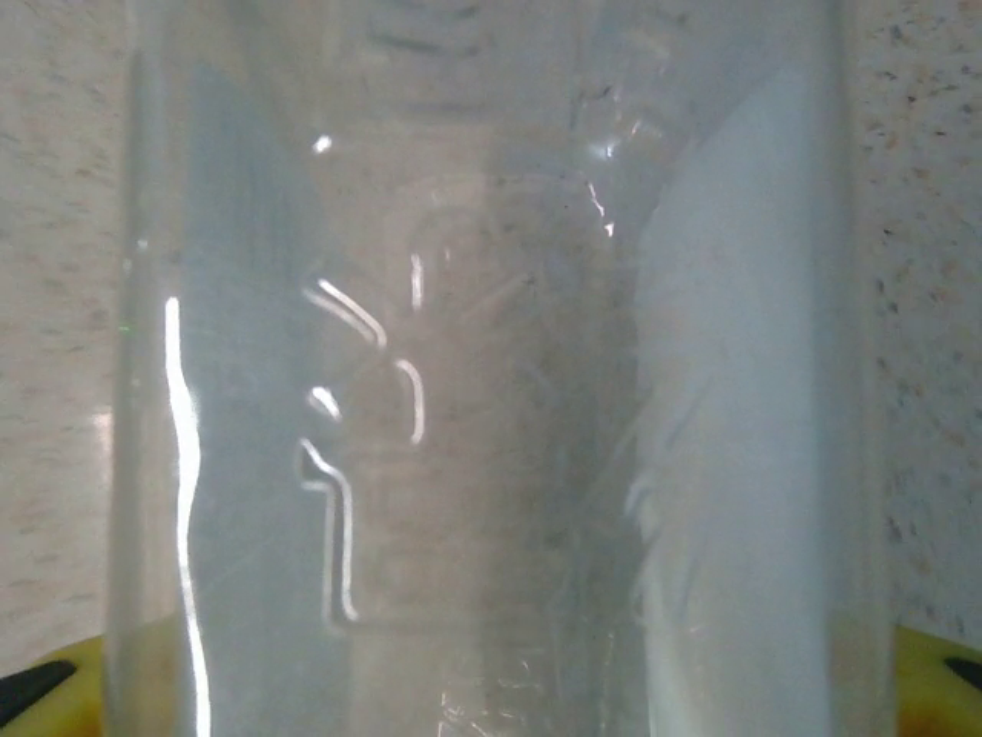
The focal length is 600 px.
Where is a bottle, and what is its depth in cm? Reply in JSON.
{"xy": [496, 433], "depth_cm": 14.7}
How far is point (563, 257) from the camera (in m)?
0.152
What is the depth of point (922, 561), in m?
0.135
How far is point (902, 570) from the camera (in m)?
0.135
